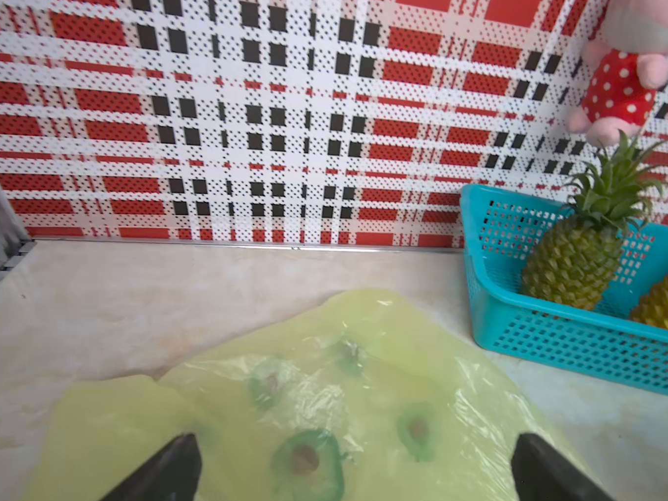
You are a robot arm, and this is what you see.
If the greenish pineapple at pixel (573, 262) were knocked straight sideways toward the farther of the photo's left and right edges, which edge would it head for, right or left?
left
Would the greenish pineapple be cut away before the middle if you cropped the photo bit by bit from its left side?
no
